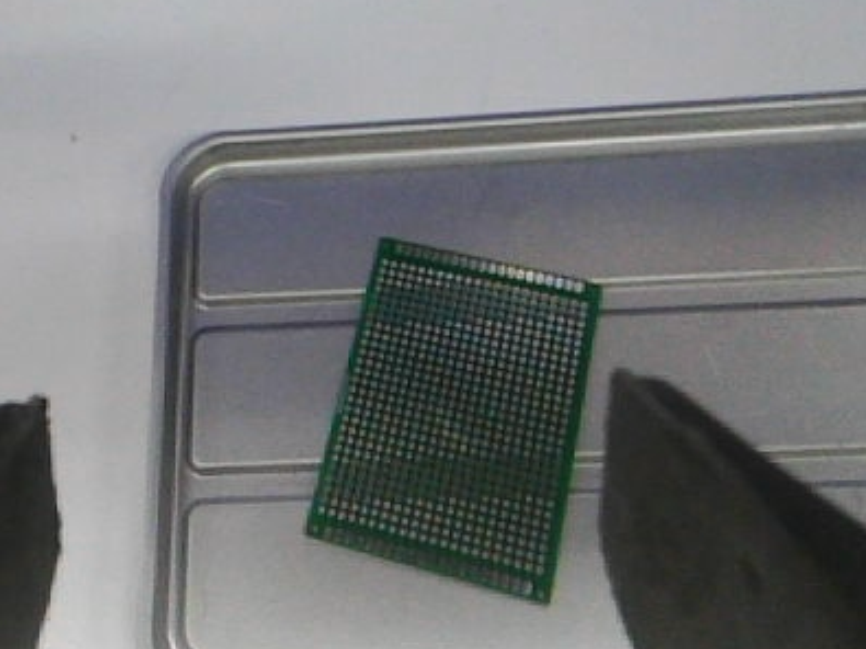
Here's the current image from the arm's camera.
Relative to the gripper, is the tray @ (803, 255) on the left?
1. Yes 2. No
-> 2
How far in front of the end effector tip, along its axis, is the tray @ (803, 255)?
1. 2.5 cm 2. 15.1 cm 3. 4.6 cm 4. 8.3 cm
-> 2
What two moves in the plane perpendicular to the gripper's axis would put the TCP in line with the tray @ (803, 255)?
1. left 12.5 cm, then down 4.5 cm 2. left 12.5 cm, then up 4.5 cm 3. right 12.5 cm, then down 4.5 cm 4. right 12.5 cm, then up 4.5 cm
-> 3
